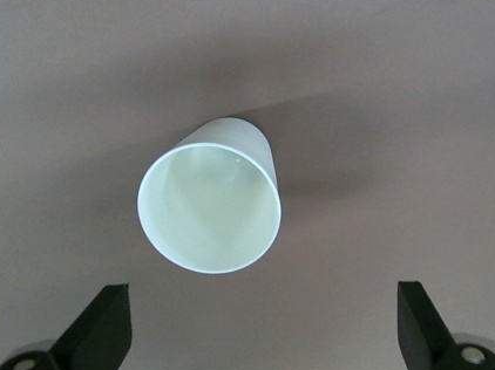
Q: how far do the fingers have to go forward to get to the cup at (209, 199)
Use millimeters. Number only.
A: 135
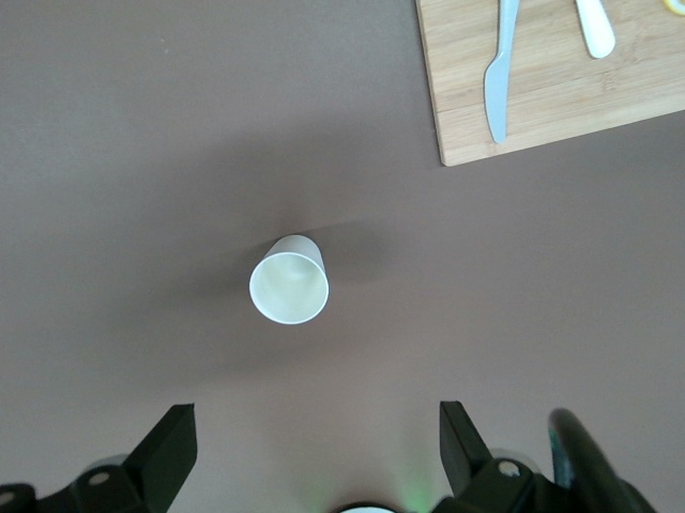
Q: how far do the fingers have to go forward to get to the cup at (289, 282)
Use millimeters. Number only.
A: 302
